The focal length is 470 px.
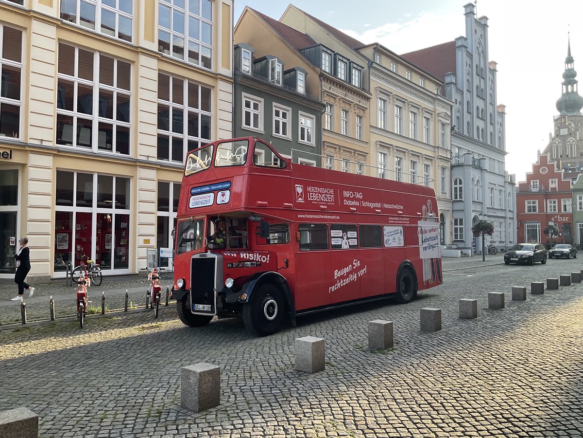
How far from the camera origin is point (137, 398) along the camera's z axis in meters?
5.59

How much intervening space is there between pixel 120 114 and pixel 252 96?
308 inches

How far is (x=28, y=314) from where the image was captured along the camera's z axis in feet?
36.9

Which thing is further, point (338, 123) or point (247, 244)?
point (338, 123)

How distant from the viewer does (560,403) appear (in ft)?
17.6

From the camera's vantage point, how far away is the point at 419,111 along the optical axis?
41.8 metres

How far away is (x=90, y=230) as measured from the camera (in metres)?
19.2

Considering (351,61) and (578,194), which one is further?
(578,194)

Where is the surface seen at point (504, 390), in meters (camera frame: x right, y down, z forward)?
(2.62, 2.11, 5.83)

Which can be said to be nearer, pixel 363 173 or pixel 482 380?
pixel 482 380

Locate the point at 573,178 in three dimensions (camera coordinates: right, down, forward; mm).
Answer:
(46456, -6614, 78125)

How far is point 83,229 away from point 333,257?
12.1 metres

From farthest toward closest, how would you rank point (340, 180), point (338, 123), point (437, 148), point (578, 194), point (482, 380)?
point (578, 194) → point (437, 148) → point (338, 123) → point (340, 180) → point (482, 380)

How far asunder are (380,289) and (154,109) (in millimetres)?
13639

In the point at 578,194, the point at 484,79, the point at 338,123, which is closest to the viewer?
the point at 338,123

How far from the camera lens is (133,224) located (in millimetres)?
20359

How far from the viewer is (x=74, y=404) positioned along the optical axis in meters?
5.43

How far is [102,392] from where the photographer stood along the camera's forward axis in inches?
229

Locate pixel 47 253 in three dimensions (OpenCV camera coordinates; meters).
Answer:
(-8.97, 1.26, 17.44)

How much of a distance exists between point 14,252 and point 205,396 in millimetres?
15402

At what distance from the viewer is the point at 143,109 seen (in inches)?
812

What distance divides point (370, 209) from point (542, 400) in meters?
7.61

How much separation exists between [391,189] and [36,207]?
1268 cm
